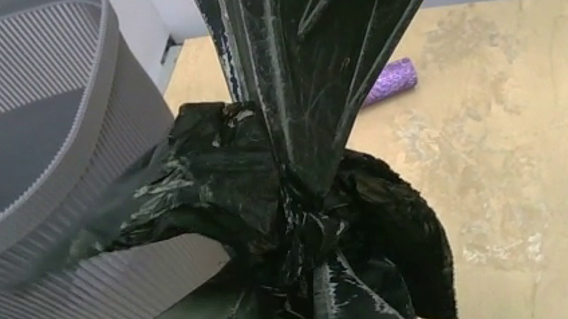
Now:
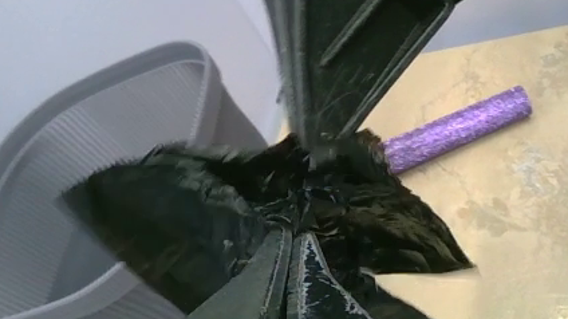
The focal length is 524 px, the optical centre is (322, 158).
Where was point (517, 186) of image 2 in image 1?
[402, 152]
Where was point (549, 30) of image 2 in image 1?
[433, 8]
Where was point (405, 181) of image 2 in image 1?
hidden
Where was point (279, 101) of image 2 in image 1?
[163, 61]
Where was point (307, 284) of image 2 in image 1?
on the gripper
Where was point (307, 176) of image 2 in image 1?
moved
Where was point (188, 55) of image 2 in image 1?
out of view
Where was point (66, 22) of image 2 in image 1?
out of view
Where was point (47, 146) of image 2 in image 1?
out of view
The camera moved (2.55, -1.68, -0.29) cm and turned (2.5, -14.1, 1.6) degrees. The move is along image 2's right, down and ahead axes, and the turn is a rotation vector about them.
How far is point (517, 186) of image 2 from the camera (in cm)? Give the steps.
Same point in image 1: (402, 152)
Lens distortion: small
Corrected for the turn = (402, 152) rotated by (-2.5, 14.1, -1.6) degrees = (542, 171)
Disparity in x = 542 - 517 = 25 px
Pixels from centre = 542 - 322 = 220 px
Depth = (focal length × move right - pixels from centre × move ahead) / disparity = (524 × 2.55 - 220 × (-0.29)) / 25 = (1336.2 - (-63.8)) / 25 = 1400 / 25 = 56.0 cm
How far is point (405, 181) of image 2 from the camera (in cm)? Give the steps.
Same point in image 1: hidden, so can't triangulate
Depth by eye ≈ 62.9 cm
